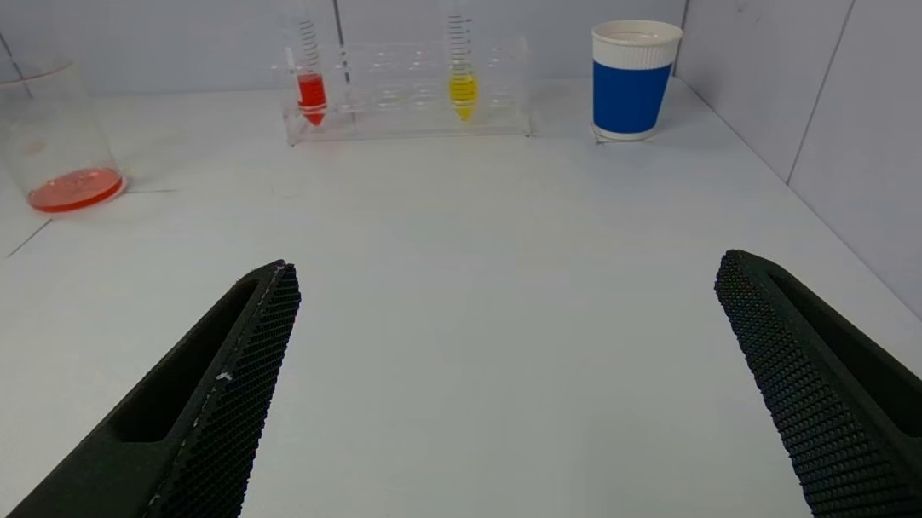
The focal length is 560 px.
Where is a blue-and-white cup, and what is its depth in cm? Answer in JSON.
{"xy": [633, 43], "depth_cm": 45.6}
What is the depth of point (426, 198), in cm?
44.7
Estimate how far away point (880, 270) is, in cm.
34.6
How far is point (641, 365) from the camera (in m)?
0.295
